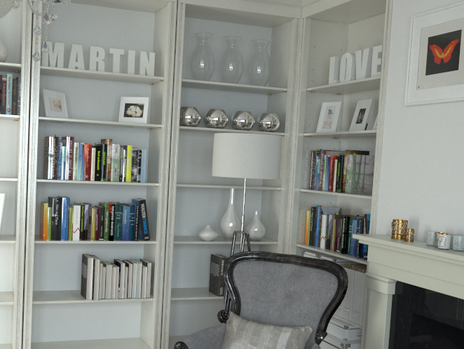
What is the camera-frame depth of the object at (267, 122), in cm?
466.0
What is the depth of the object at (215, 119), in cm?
452.5
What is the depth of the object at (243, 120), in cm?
459.2
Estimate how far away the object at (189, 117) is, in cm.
445.7
